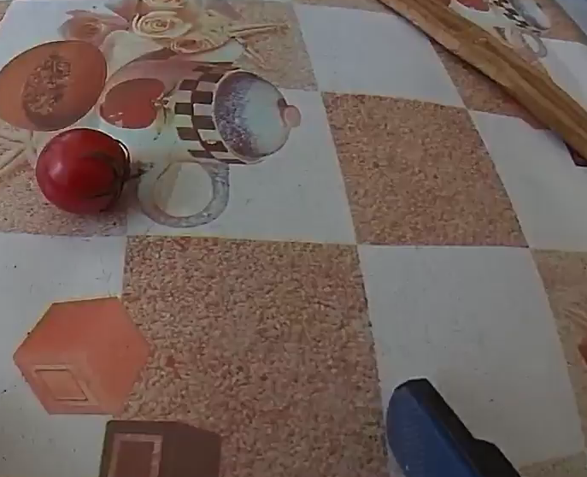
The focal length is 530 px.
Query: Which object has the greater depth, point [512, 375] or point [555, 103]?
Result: point [555, 103]
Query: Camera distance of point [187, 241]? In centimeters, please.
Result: 13.7 centimeters
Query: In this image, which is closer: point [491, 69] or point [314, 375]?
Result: point [314, 375]
